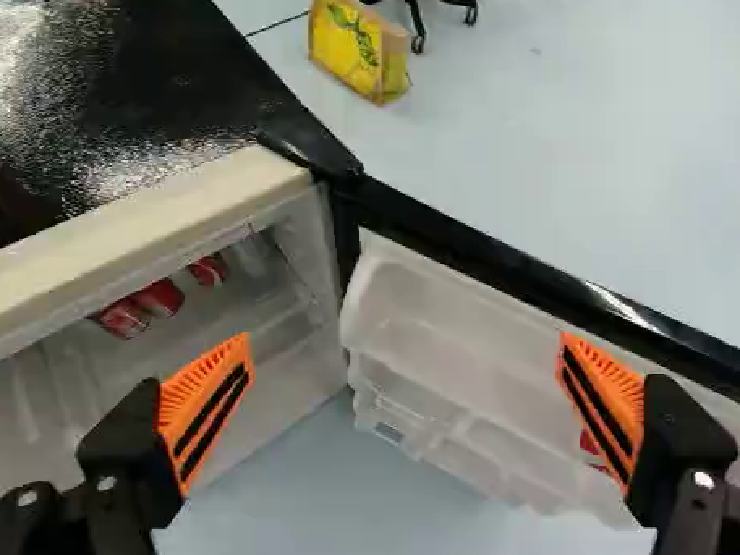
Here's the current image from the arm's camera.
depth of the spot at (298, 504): 0.883 m
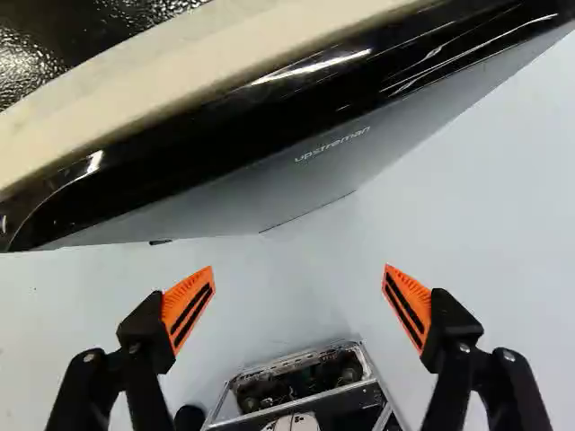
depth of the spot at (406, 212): 0.895 m
